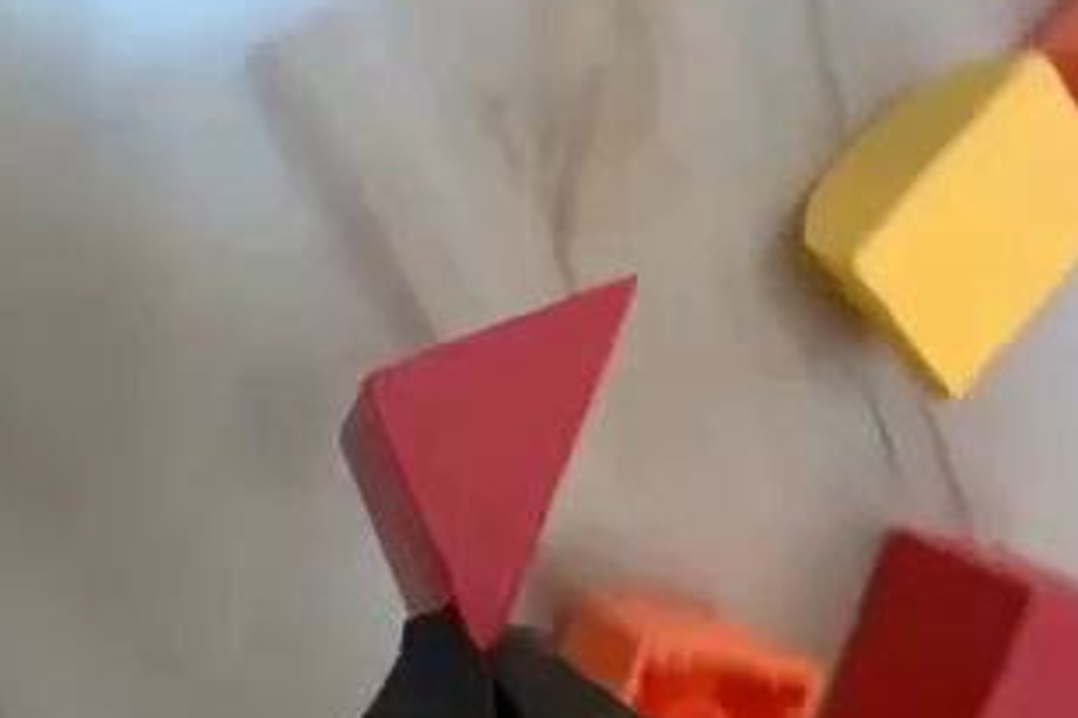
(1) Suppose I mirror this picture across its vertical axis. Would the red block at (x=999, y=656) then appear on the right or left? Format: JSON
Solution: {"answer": "left"}
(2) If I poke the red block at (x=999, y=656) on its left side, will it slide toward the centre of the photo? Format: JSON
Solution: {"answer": "no"}
